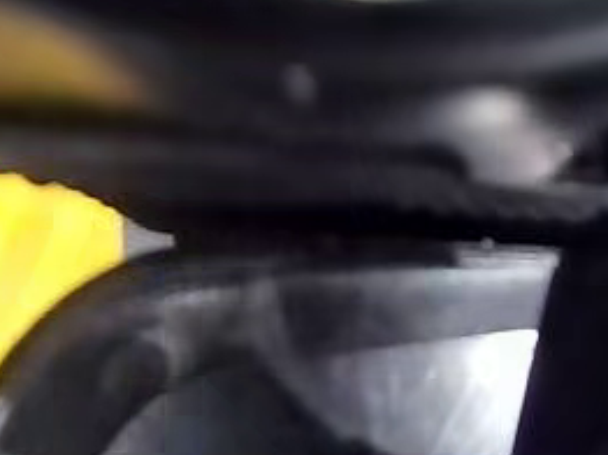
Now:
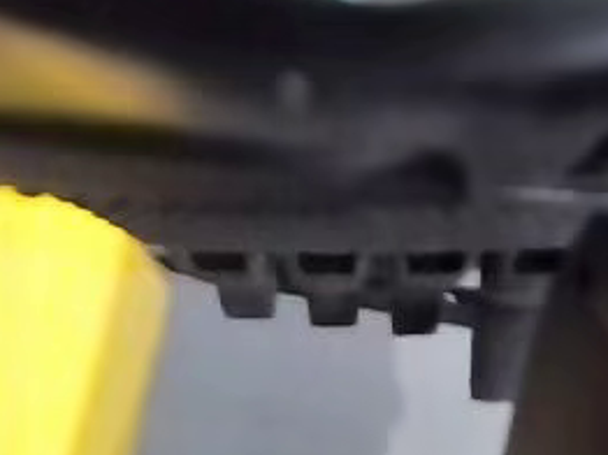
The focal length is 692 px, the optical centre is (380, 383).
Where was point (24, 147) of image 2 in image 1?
on the gripper
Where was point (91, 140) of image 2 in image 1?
on the gripper
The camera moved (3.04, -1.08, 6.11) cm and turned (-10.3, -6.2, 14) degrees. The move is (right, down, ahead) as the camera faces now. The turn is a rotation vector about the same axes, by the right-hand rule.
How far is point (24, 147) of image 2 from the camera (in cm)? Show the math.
Match in image 1: it moves with the camera, so can't triangulate
Estimated depth: about 5.4 cm
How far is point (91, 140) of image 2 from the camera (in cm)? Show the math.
Match in image 1: it moves with the camera, so can't triangulate
Estimated depth: about 5.5 cm
